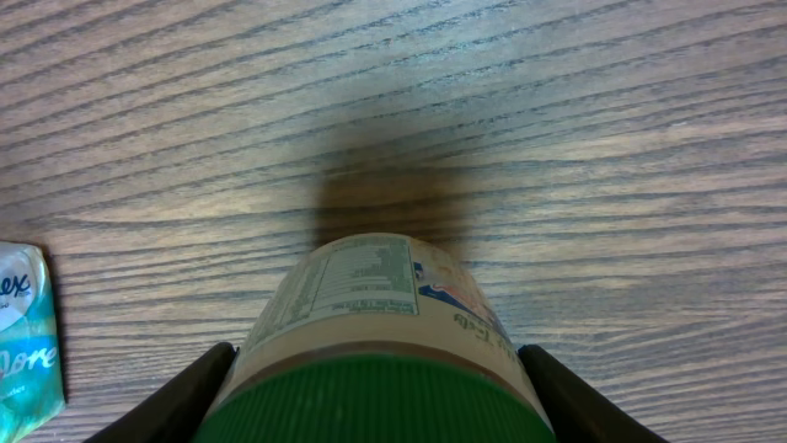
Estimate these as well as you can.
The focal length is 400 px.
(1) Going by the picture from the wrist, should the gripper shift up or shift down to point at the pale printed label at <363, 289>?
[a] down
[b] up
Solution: [b] up
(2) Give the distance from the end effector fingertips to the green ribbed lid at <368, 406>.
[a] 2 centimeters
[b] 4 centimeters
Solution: [b] 4 centimeters
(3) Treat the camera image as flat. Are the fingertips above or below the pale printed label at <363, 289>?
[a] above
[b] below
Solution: [b] below
